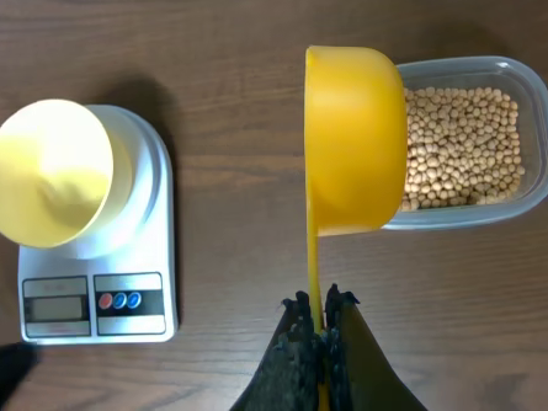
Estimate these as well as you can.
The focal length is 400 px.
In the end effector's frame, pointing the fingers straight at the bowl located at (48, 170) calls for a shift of 23.6 centimetres to the left and 6.3 centimetres down.
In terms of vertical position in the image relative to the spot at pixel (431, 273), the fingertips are further down.
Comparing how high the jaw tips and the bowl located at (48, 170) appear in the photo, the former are lower.
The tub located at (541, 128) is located 25.0 centimetres from the end effector's fingertips.
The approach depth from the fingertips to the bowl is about 25.8 centimetres.
